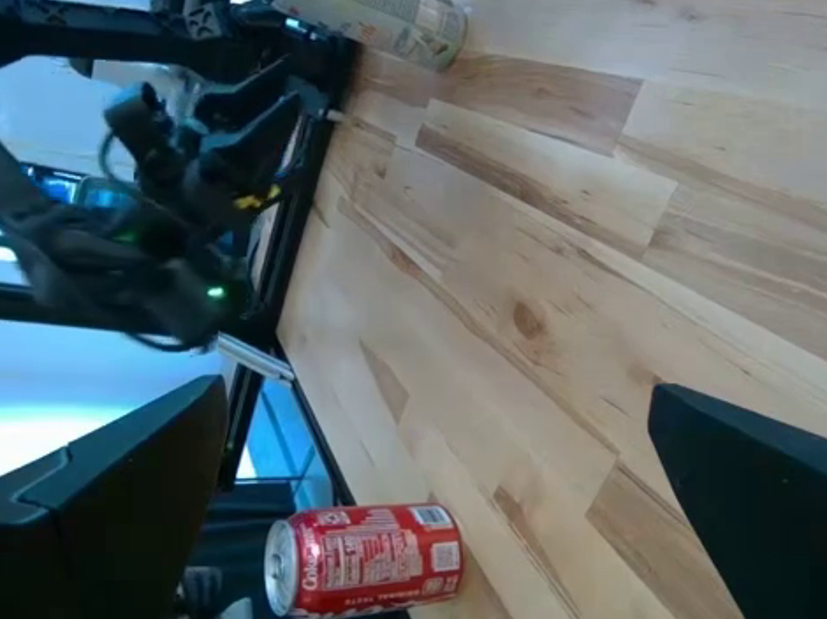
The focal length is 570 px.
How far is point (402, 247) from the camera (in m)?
0.522
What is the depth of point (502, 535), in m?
0.362
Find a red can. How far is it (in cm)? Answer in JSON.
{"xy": [359, 556], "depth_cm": 34.8}
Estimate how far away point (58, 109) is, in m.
2.374
